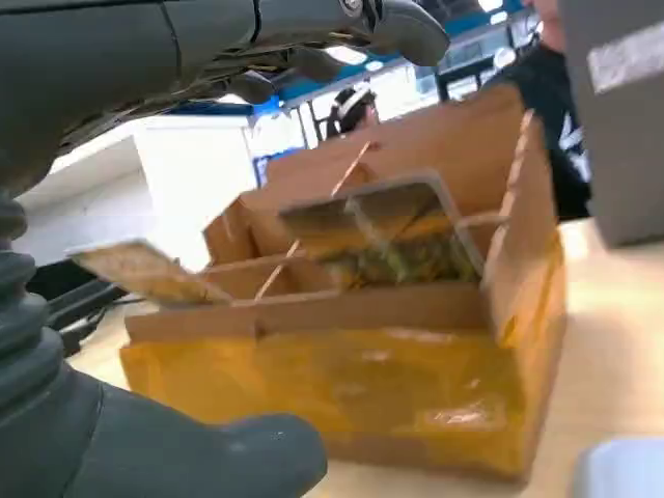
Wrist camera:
- distance from the cards at (x=385, y=243) to the point at (x=302, y=399): 8.1 cm
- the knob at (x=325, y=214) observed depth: not visible
- depth at the point at (x=239, y=340): 18.7 cm
